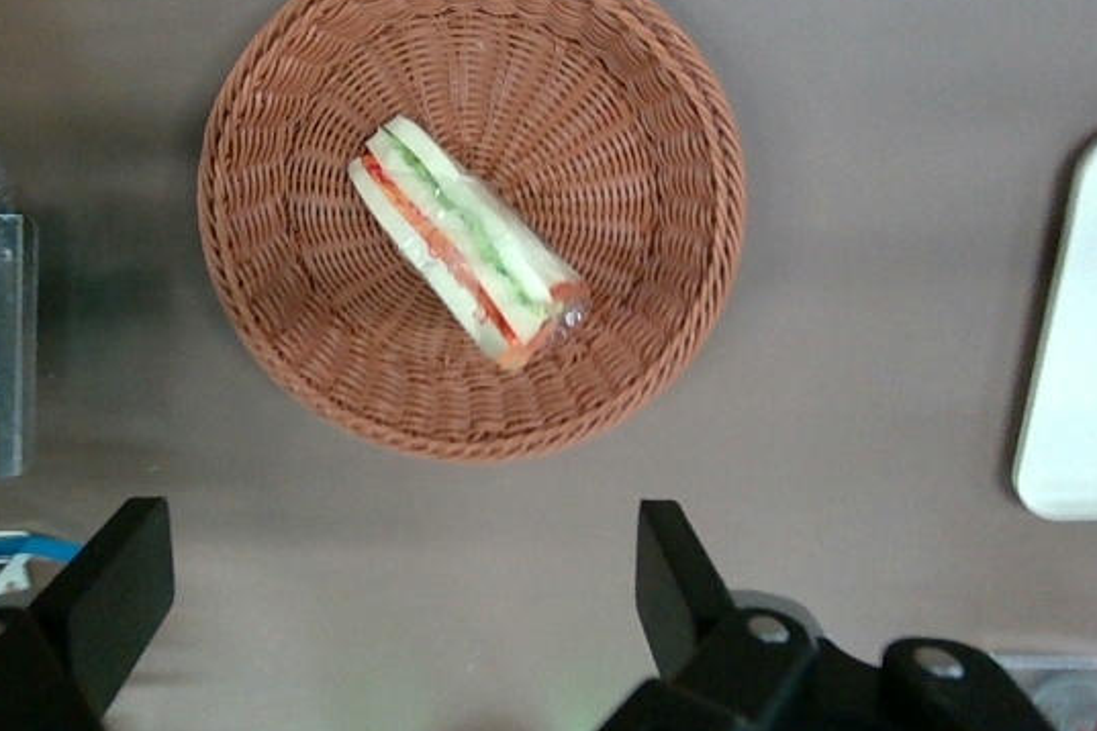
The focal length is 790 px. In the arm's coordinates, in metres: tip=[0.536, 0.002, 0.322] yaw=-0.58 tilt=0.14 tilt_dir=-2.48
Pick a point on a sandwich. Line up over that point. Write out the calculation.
Sandwich: at (468, 244)
Spot straight below the gripper: (463, 219)
Error right in the image ≈ 0.002 m
Error up in the image ≈ -0.011 m
Image right, in the arm's axes = (cos(yaw), sin(yaw)) = (cos(-0.58), sin(-0.58)) = (0.836, -0.548)
Image up, in the arm's axes = (-sin(yaw), cos(yaw)) = (0.548, 0.836)
Move = error right · image right + error up · image up = 0.002 · (0.836, -0.548) + (-0.011) · (0.548, 0.836) = (-0.004, -0.010) m
Target = tip + move = (0.536, 0.002) + (-0.004, -0.010) = (0.532, -0.008) m
Length of the move = √((-0.004)² + (-0.010)²) = 0.011 m
Lined up before moving (within 0.02 m)? 0.011 < 0.02, so yes
